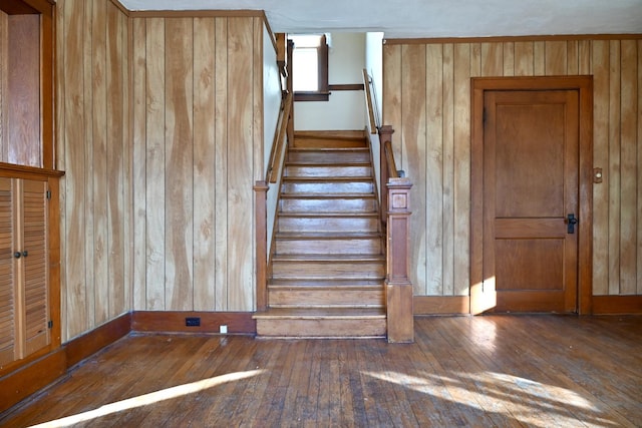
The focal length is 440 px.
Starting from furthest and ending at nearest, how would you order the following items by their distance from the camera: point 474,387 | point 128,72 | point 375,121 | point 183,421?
point 375,121 > point 128,72 > point 474,387 > point 183,421

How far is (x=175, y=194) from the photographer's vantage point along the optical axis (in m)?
3.58

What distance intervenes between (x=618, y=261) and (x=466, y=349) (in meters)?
2.09

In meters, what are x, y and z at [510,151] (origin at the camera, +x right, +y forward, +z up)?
(1.78, 4.18, 0.59)

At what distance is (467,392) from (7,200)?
2.60 metres

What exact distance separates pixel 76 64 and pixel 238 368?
218cm

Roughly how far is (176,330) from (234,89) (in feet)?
6.50

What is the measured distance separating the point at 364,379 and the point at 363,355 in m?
0.42

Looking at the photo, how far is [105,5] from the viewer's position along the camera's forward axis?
3205 millimetres

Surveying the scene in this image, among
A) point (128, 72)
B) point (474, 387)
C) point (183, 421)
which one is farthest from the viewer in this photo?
point (128, 72)

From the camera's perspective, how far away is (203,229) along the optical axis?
11.8 feet

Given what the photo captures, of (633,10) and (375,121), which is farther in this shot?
(375,121)

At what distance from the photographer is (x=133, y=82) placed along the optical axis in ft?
11.8

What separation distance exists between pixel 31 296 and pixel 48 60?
4.38 feet

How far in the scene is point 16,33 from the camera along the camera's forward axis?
2484 millimetres

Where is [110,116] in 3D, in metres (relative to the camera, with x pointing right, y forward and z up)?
(-1.56, 3.29, 0.72)

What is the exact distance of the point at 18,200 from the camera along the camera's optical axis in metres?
2.31

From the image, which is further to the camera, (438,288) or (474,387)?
(438,288)

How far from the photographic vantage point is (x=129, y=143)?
357cm

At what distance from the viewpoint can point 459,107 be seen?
13.6 feet

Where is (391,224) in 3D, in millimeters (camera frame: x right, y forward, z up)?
(526, 3297, -75)

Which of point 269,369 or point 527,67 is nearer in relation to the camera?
point 269,369

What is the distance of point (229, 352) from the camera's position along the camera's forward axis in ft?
10.1
